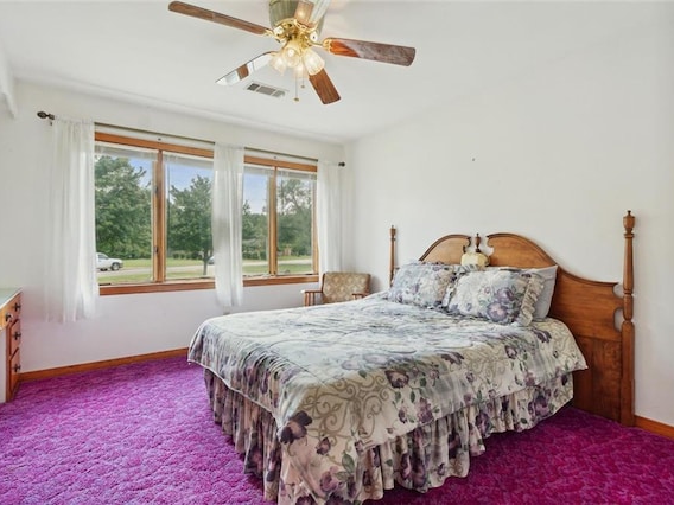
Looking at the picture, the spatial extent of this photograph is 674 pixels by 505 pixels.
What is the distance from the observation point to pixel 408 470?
1689mm

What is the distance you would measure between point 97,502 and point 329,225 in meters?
3.60

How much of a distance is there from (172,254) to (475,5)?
341 cm

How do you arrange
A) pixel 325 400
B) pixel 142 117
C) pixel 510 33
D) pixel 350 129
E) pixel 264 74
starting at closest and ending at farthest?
pixel 325 400
pixel 510 33
pixel 264 74
pixel 142 117
pixel 350 129

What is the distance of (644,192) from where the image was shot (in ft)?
7.97

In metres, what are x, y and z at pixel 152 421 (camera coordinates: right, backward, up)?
(-1.25, -2.43, -1.14)

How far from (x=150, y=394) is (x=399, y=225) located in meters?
2.99

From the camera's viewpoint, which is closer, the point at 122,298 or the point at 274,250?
the point at 122,298

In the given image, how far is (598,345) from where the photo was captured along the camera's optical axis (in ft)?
8.45

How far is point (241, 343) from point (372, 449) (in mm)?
927

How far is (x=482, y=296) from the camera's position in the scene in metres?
2.72

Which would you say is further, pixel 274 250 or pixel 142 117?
pixel 274 250

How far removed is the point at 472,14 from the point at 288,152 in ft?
9.08

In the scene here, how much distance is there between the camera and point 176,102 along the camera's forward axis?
3558mm

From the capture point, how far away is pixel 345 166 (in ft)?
16.5

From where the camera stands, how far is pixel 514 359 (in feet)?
7.07

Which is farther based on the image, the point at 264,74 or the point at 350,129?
the point at 350,129

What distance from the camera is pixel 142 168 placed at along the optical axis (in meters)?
3.70

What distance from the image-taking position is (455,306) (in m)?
2.87

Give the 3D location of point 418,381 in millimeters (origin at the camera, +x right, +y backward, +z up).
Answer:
(378, -1714, -601)

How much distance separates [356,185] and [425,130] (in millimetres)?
1256

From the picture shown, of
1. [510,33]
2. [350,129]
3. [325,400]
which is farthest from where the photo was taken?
[350,129]

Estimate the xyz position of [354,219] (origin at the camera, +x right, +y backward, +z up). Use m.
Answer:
(0.23, -4.95, 0.44)
